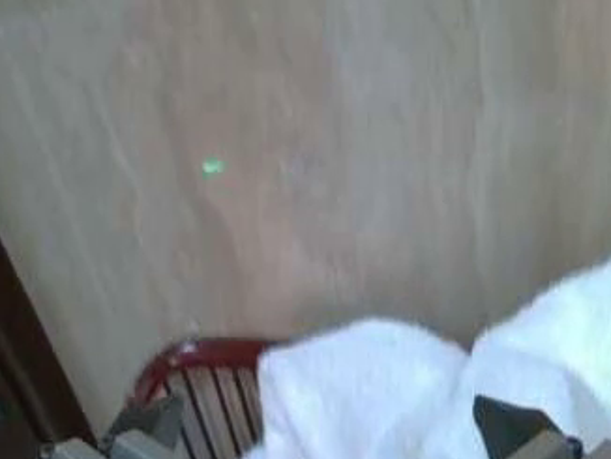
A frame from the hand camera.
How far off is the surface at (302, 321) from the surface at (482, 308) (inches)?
5 in

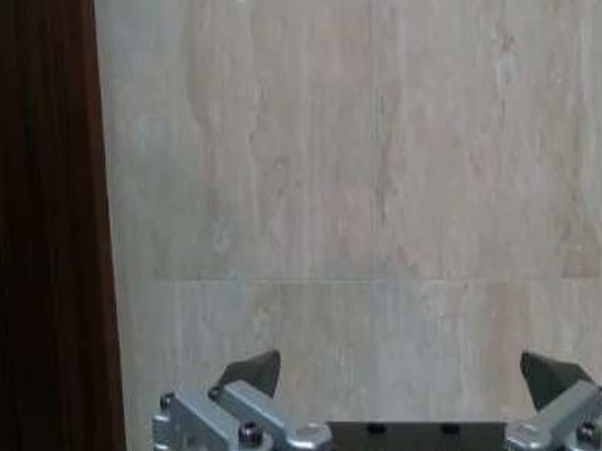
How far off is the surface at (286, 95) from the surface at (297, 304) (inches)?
6 in

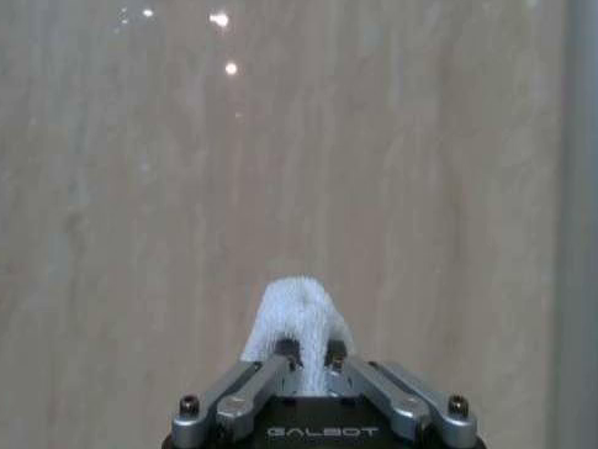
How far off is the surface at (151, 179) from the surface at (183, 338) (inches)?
3 in

